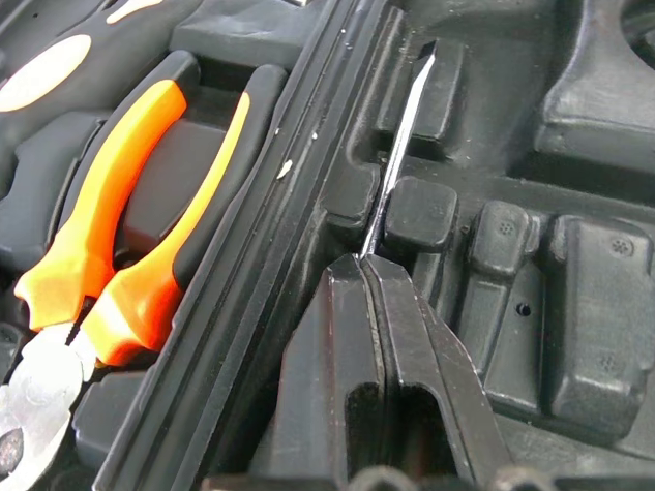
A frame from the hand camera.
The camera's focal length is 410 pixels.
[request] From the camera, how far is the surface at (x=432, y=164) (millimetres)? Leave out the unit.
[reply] 125
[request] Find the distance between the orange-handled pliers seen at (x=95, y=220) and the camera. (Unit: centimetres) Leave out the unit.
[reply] 11.0
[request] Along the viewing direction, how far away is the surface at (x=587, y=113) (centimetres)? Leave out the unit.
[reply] 11.4
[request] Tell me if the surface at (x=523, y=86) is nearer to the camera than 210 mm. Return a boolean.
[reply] True
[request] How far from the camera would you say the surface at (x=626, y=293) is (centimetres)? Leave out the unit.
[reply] 9.4
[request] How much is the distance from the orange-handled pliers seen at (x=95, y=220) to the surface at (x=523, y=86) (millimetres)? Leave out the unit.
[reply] 133
